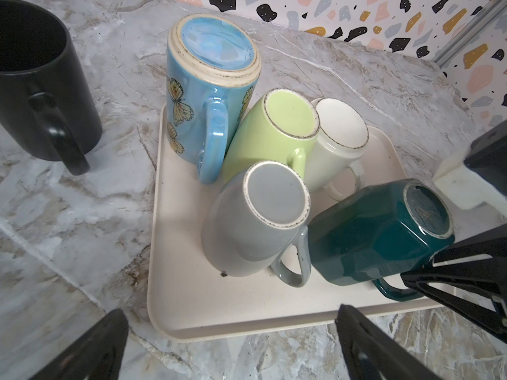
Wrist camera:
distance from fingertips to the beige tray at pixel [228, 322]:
4.8 in
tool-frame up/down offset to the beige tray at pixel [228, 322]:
3.9 in down
